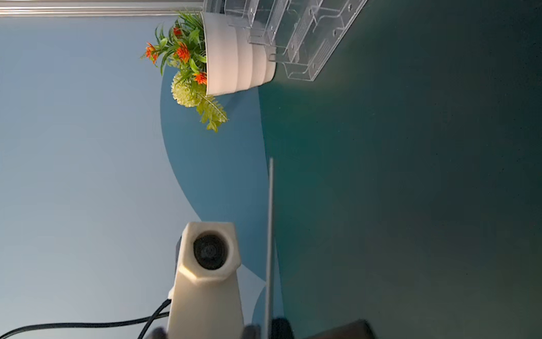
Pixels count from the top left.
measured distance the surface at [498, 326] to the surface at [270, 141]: 47.4 cm
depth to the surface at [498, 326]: 21.6 cm
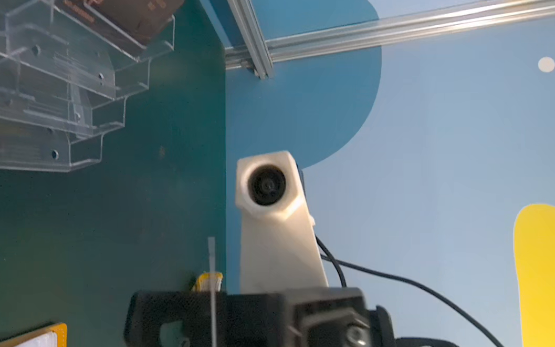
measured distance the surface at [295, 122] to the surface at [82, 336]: 60.0 cm
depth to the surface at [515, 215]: 70.9 cm
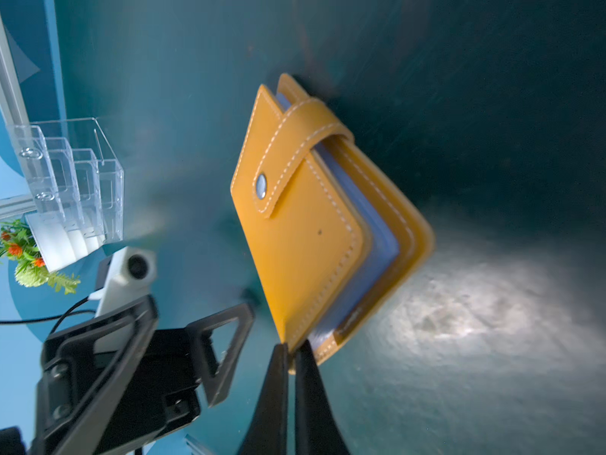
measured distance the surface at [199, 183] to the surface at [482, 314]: 20.8 cm
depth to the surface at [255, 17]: 12.6 cm
